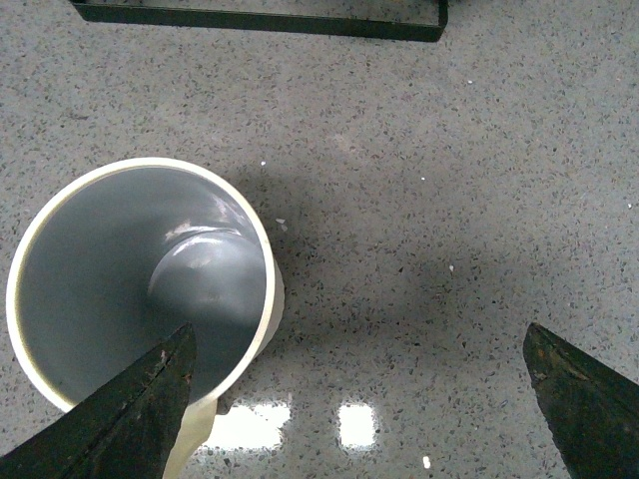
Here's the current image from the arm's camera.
camera-to-cup at (x=139, y=290) distance (meters) = 0.201
point (x=527, y=454) to the cup at (x=139, y=290) dist (meters) = 0.217
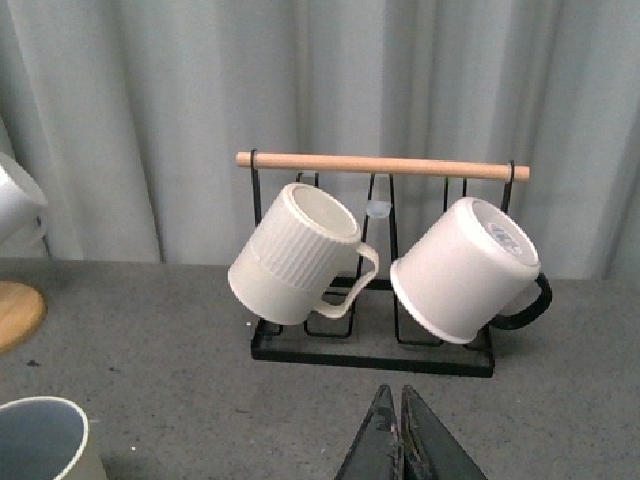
camera-to-point (x=314, y=207) distance (meters) = 0.444
point (x=314, y=207) to point (x=80, y=420) dist (meters) = 0.230
